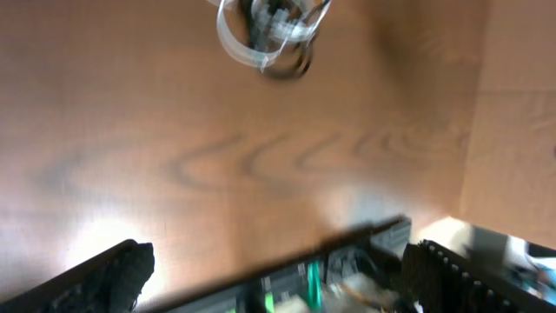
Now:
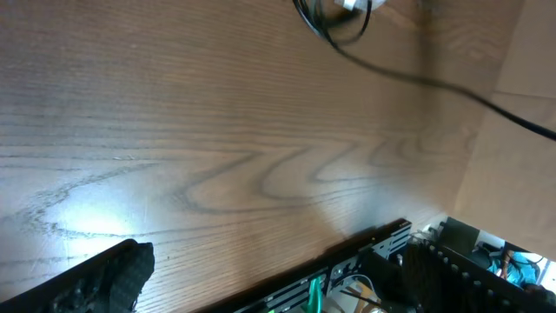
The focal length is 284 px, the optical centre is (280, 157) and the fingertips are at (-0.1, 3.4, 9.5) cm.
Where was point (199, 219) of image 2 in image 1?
[192, 194]
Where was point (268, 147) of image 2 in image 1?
[253, 131]
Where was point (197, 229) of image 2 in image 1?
[191, 203]
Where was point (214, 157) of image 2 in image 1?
[202, 136]
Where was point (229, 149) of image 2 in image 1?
[216, 130]
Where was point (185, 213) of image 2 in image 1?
[179, 187]
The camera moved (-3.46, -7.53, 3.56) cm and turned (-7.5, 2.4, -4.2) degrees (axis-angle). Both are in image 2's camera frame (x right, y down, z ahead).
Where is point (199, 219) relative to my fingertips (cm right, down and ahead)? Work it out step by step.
Same point in image 1: (192, 194)
Lens distortion: small
Corrected for the turn = (192, 194) rotated by (7.5, -2.4, 4.2) degrees = (178, 150)
Disparity in y = 150 - 219 = -69 px
Pixels from centre = 150 - 157 = -7 px
Depth = (focal length * move down - pixels from centre * move ahead) / disparity = (284 * (-7.53) - (-7) * 3.56) / (-69) = (-2138.52 - (-24.92)) / (-69) = -2113.6 / (-69) = 30.6 cm
Right of the camera = (x - centre x) * depth / focal length = (199 - 280) * 30.6 / 284 = -8.7 cm
Down from the camera = (y - centre y) * depth / focal length = (219 - 157) * 30.6 / 284 = 6.7 cm
From the fingertips = (right, down, depth) - fingertips = (-8.7, 6.7, 30.6) - (-0.1, 3.4, 9.5) = (-8.6, 3.3, 21.1) cm
Would closing now pinch that exact spot? no
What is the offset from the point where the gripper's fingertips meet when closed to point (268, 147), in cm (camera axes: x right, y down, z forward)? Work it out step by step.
Same point in image 1: (253, 131)
Lens distortion: small
Corrected for the turn = (253, 131) rotated by (7.5, -2.4, 4.2) degrees = (244, 90)
Disparity in y = 90 - 147 = -57 px
Pixels from centre = 90 - 157 = -67 px
Depth = (focal length * move down - pixels from centre * move ahead) / disparity = (284 * (-7.53) - (-67) * 3.56) / (-57) = (-2138.52 - (-238.52)) / (-57) = -1900 / (-57) = 33.3 cm
Right of the camera = (x - centre x) * depth / focal length = (268 - 280) * 33.3 / 284 = -1.4 cm
Down from the camera = (y - centre y) * depth / focal length = (147 - 157) * 33.3 / 284 = -1.2 cm
From the fingertips = (right, down, depth) - fingertips = (-1.4, -1.2, 33.3) - (-0.1, 3.4, 9.5) = (-1.3, -4.6, 23.8) cm
Would closing now pinch that exact spot? no
